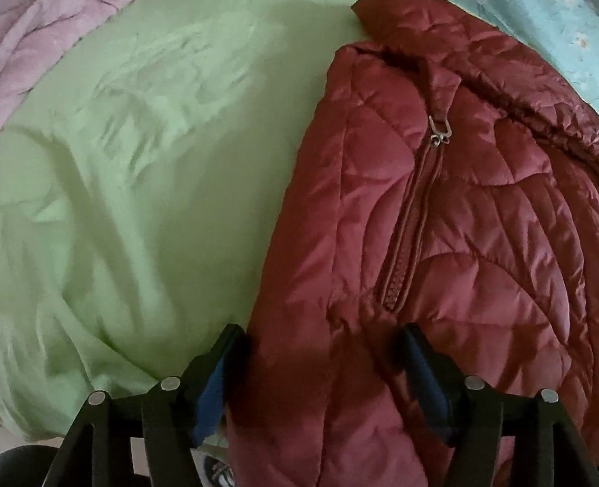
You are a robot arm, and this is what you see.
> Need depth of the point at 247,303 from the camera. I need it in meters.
Its depth is about 0.141 m.
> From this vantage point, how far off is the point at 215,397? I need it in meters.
Roughly 0.077 m.
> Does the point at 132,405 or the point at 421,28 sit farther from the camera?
Looks like the point at 421,28.
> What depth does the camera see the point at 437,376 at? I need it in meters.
Maybe 0.073 m.
